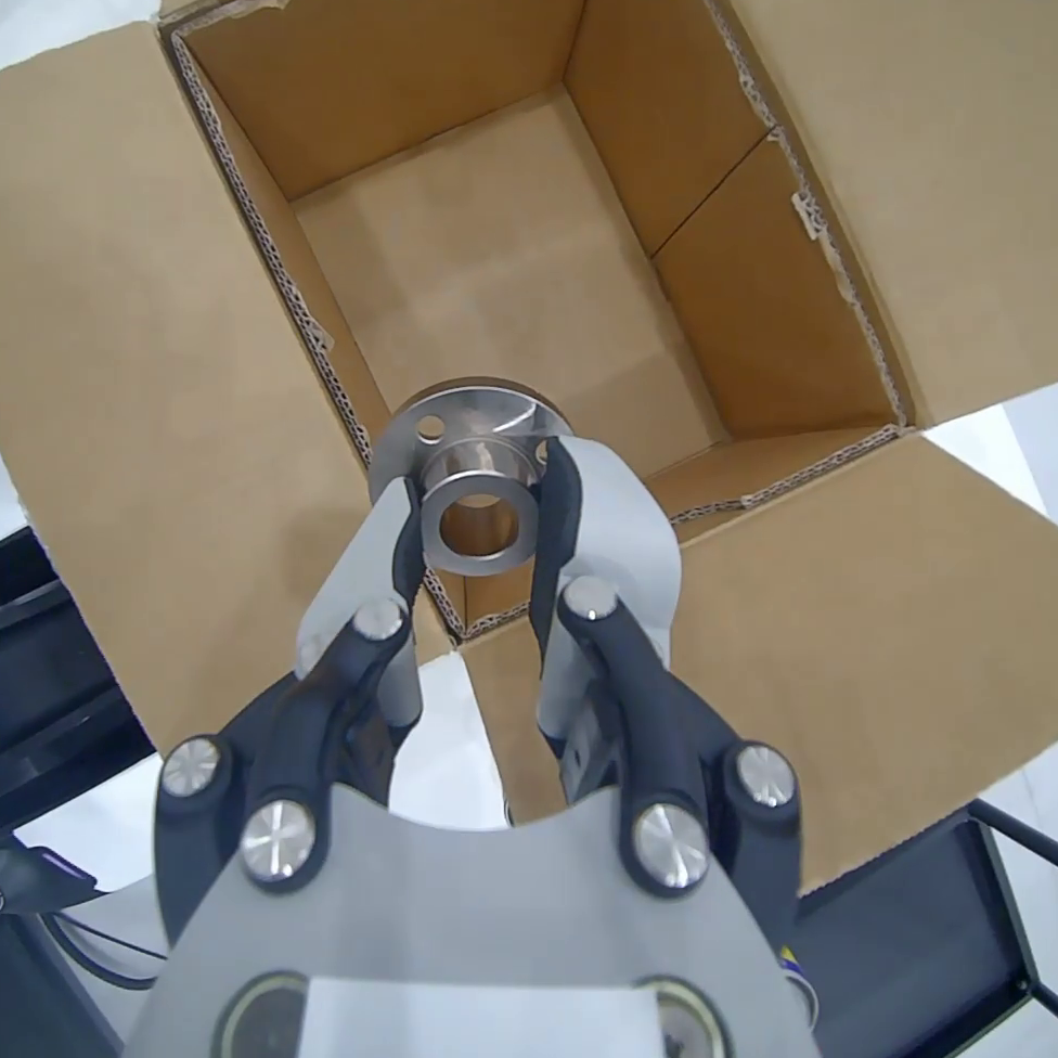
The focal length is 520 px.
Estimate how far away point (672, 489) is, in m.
0.312
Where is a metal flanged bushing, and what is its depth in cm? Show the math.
Location: (466, 440)
Endpoints: (433, 566), (491, 379)
Size in the image = √((491 - 433)² + (566 - 379)²) = 196 px
True size ≈ 5.1 cm
Distance = focal length × true size / size in the image = 520 × 5.1 / 196 = 13.5 cm
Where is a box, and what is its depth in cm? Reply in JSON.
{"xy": [775, 206], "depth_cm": 24.3}
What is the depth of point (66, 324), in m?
0.193
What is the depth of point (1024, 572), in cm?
16.7
